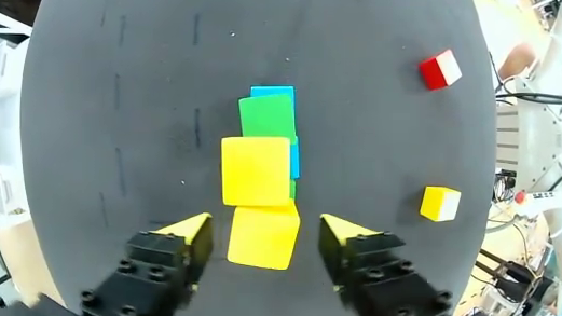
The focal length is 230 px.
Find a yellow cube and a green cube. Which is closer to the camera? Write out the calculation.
Yellow cube: at (440, 200), depth ≈ 16.1 cm
Green cube: at (268, 115), depth ≈ 12.7 cm
Compare the depths: 12.7 < 16.1
Answer: green cube
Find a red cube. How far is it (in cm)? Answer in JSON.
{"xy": [440, 70], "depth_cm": 15.9}
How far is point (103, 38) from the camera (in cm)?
18.5
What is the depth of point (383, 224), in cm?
18.8
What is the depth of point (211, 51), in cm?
18.6
